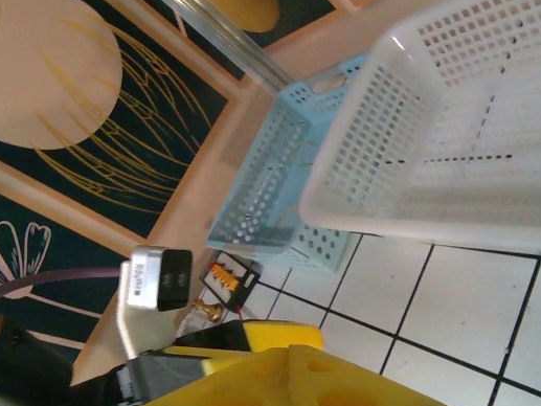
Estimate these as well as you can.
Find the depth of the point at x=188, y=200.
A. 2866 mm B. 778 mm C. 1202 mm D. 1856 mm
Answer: B. 778 mm
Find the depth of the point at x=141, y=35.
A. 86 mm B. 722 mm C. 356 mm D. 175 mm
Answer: B. 722 mm
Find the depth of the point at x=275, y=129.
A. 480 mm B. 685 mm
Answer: B. 685 mm
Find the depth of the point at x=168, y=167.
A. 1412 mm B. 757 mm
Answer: B. 757 mm
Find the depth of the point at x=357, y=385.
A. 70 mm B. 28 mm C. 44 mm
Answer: A. 70 mm
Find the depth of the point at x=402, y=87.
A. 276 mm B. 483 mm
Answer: B. 483 mm
